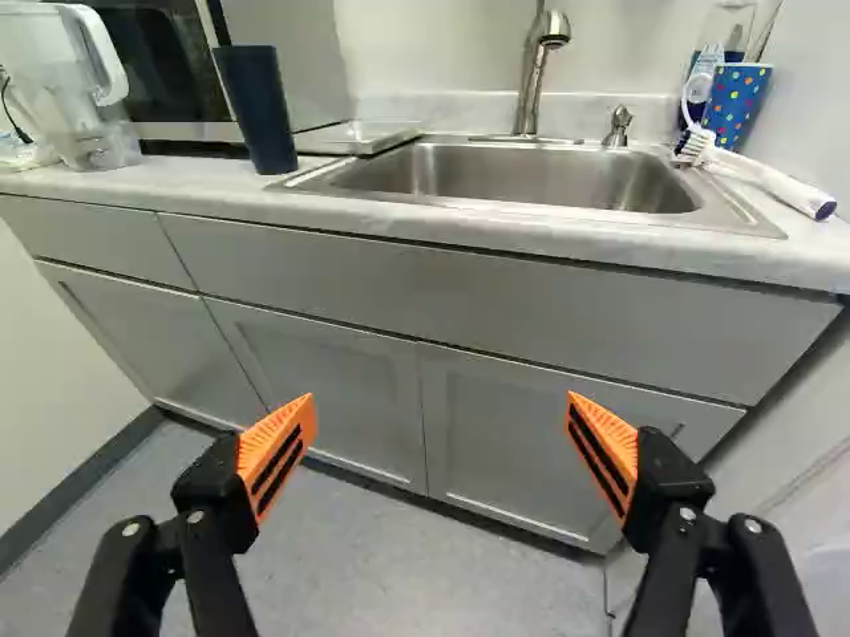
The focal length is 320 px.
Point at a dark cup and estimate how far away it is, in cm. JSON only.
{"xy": [256, 113], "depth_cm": 47.5}
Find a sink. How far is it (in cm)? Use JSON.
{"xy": [724, 212], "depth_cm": 34.6}
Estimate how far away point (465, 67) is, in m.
0.773
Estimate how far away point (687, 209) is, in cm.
40.5
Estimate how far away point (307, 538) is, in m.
0.848
